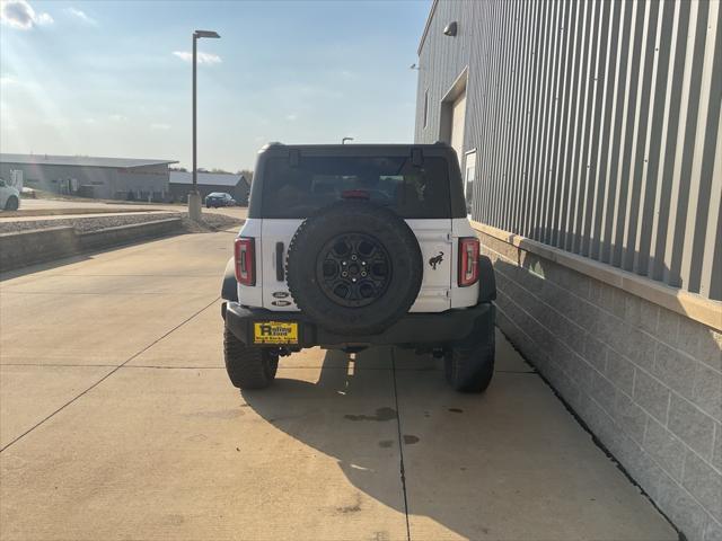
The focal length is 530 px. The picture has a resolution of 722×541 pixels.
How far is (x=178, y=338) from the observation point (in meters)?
5.95

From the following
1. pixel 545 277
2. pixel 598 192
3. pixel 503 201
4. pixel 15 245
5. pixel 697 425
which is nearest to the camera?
pixel 697 425

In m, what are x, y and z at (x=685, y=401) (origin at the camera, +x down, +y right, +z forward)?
(0.66, 1.62, 2.66)

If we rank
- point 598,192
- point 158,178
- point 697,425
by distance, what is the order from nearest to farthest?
point 697,425
point 598,192
point 158,178

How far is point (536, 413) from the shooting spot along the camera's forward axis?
4098 millimetres

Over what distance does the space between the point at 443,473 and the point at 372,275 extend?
128 cm

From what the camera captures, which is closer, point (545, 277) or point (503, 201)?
point (545, 277)

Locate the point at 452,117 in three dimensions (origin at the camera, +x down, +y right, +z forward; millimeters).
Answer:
(-3745, 2253, 13070)

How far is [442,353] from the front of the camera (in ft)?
13.7

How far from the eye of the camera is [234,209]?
46.9 meters

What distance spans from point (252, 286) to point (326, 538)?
178cm

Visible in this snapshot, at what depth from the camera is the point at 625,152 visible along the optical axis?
345cm

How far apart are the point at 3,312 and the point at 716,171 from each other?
306 inches

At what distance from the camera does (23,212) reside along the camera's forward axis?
23.0 metres

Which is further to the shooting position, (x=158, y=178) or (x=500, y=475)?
(x=158, y=178)

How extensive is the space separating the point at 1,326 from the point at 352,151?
5.06 meters

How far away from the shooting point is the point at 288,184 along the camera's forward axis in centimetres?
391

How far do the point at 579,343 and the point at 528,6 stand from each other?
4.04 m

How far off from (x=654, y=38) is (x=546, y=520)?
111 inches

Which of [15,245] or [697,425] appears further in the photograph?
[15,245]

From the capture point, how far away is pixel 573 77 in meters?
4.51

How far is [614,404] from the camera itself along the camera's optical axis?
11.3 ft

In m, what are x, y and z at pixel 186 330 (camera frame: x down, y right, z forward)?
(0.71, -2.05, 6.27)
